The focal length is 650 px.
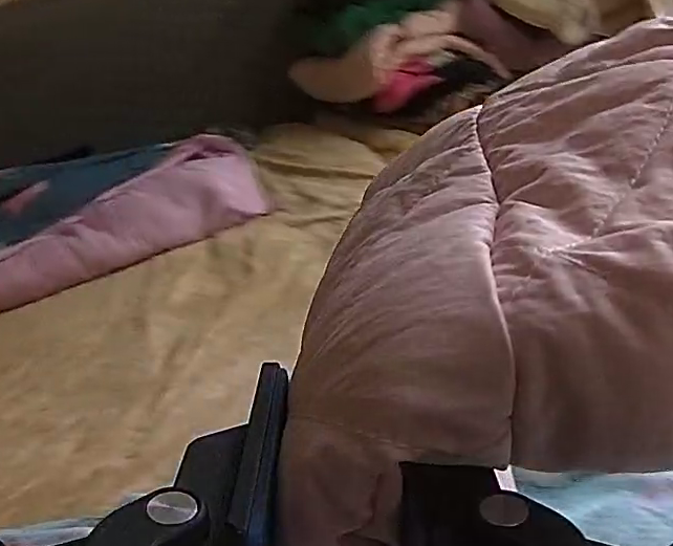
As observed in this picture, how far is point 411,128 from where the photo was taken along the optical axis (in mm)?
1465

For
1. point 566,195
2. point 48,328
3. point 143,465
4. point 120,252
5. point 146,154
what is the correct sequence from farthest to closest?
point 146,154
point 120,252
point 48,328
point 143,465
point 566,195

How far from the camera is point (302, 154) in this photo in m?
1.441

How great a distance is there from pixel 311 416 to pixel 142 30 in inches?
73.86

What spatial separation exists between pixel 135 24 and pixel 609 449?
191.0 cm

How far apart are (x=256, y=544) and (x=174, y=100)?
1847mm

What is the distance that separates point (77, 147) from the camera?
5.666 ft

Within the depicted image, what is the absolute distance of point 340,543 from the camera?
86 mm

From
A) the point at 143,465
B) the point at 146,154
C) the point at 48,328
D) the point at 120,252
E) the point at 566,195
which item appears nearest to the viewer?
the point at 566,195

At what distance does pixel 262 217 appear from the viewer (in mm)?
1159

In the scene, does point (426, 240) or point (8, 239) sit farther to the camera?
point (8, 239)

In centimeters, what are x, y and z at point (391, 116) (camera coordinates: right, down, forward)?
(13.3, -37.4, 151.1)

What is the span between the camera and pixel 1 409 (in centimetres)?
75.3

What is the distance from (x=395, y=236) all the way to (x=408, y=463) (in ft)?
0.131

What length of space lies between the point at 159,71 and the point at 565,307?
185.9 centimetres

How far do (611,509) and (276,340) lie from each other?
0.453 metres

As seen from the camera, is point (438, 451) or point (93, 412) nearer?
point (438, 451)

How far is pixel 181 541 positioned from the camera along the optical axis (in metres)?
0.071

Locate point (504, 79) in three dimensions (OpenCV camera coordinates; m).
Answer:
(0.409, -0.466, 1.474)

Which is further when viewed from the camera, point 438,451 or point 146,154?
point 146,154

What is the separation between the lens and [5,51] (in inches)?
64.66

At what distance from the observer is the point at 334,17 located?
1.556m

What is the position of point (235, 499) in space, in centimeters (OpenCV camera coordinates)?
(-1.3, 3.0, 7.9)
